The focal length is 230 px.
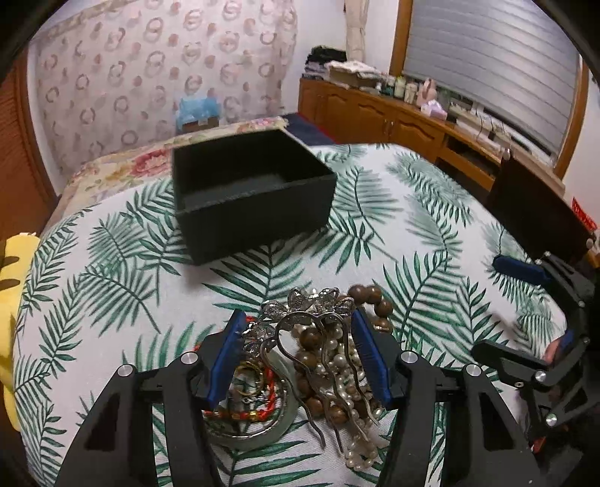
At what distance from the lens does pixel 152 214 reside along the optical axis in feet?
0.707

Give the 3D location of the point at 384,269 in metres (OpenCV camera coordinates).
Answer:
(0.074, 0.013, 0.191)

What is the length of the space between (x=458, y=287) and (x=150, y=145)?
1.426 meters

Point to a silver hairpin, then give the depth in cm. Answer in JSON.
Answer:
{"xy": [302, 303], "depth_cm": 11.8}

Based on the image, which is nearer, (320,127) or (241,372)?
(241,372)

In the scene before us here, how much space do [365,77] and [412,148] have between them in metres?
0.663

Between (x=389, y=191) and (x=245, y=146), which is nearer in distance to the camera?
(x=245, y=146)

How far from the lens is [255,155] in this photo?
25.2 centimetres

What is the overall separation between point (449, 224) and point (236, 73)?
2.049 m

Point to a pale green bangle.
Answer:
[263,435]

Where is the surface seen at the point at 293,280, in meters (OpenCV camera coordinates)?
(-0.005, 0.020, 0.177)

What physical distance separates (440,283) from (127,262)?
29.2 centimetres

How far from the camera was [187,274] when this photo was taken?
17.1 cm

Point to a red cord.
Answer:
[259,412]

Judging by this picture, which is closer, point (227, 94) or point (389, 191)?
point (389, 191)

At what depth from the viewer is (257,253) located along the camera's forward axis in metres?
0.191

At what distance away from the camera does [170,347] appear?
0.131 m

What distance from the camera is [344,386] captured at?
0.116m

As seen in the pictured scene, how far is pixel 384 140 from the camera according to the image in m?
1.309

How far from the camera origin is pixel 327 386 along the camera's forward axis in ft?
0.383
